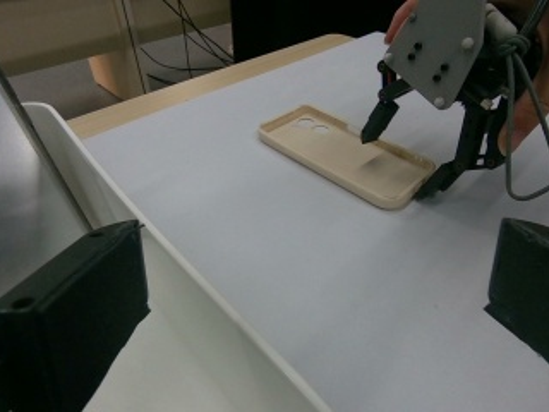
Looking at the spot at x=129, y=148 and the spot at x=180, y=86, the camera sits closer to the spot at x=129, y=148.
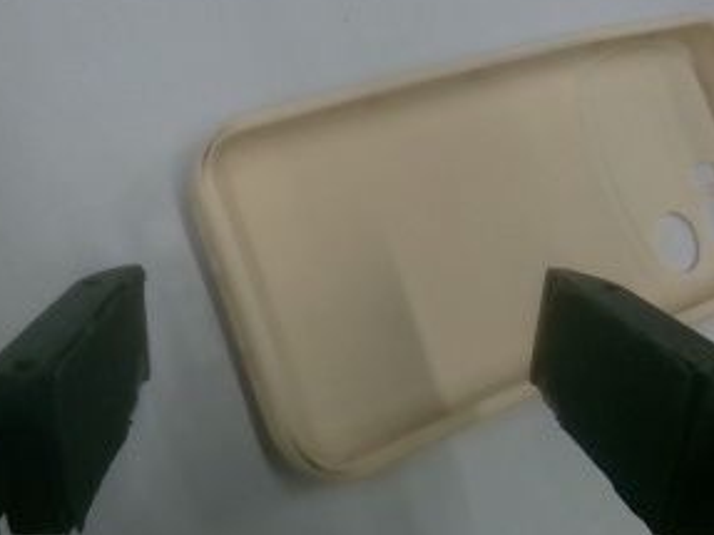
Looking at the spot at x=177, y=496 and the cream plastic phone case near x=498, y=237, the camera sits closer to the spot at x=177, y=496.
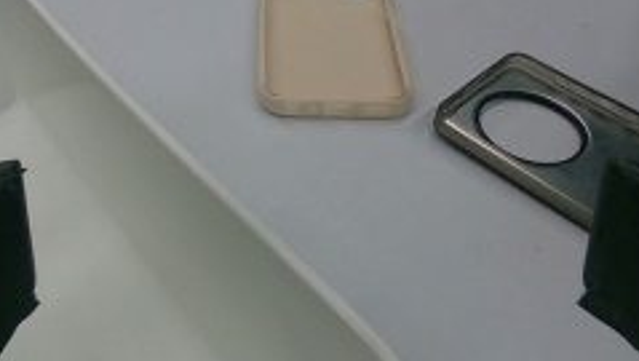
Looking at the beige phone case near x=332, y=33 and the tray near x=137, y=137, the camera sits closer to the tray.
